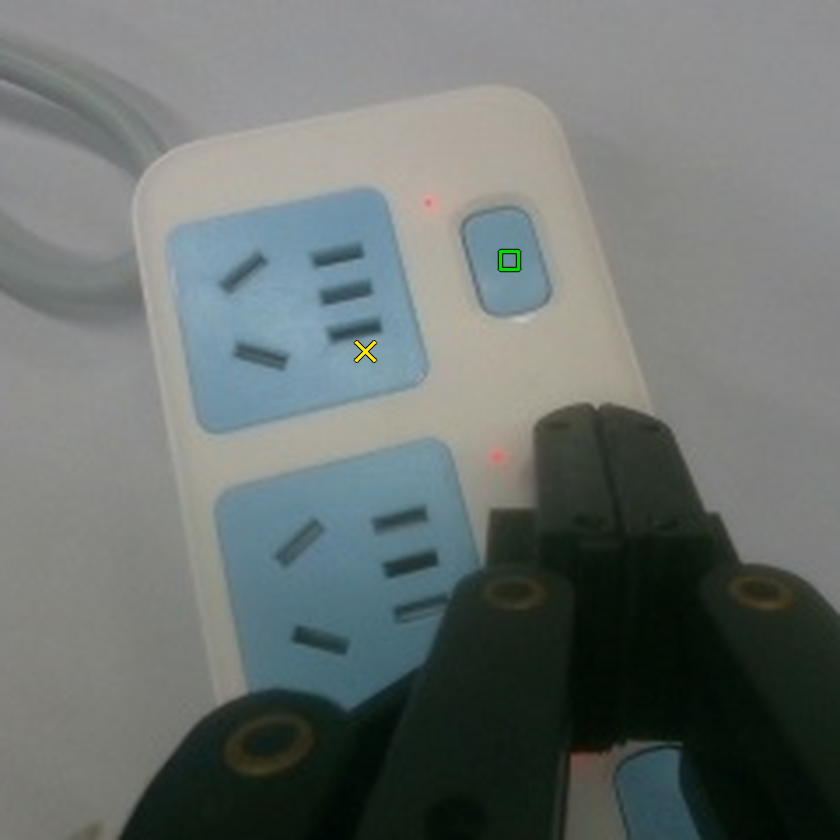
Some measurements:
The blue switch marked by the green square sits 12cm from the camera.
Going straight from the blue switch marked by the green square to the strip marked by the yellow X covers 3cm.
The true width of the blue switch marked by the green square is 1cm.
